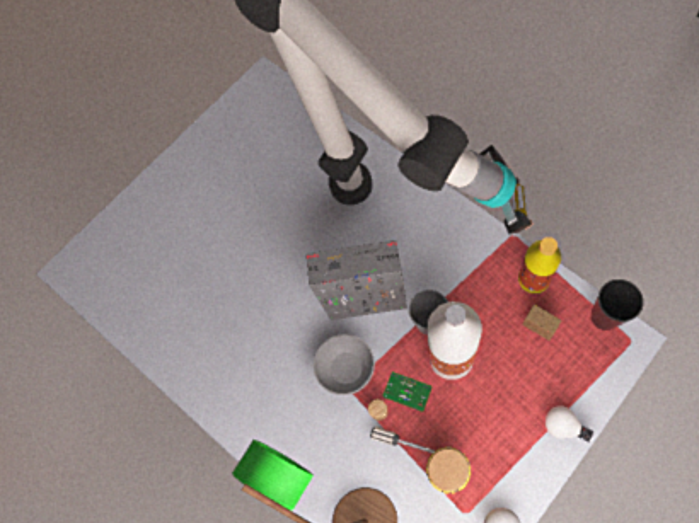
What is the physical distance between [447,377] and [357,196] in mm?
426

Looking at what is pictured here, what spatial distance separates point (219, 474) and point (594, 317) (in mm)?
1369

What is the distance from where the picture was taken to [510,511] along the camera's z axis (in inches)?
41.20

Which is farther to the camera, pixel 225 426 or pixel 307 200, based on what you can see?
pixel 307 200

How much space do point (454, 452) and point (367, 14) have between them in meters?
2.09

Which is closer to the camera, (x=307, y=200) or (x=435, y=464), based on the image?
(x=435, y=464)

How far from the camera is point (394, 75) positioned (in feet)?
8.13

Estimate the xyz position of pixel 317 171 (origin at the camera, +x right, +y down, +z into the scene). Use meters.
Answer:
(-0.069, -0.200, 1.394)

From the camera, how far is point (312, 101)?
105.5 centimetres

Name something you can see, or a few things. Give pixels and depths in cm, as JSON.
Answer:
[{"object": "bowl", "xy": [343, 365], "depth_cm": 122.4}, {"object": "card", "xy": [408, 390], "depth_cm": 119.1}, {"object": "bottle", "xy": [539, 264], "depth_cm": 110.3}]

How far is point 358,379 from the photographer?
47.55 inches

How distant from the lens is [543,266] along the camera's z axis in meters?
1.10

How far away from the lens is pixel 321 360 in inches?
47.81

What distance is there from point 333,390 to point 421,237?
1.219 feet

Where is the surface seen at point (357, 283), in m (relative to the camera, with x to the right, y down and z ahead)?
(0.014, 0.039, 1.076)

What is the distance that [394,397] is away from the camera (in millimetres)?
1190

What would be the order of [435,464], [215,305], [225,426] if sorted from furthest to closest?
[215,305], [225,426], [435,464]

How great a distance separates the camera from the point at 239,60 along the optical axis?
8.527 ft
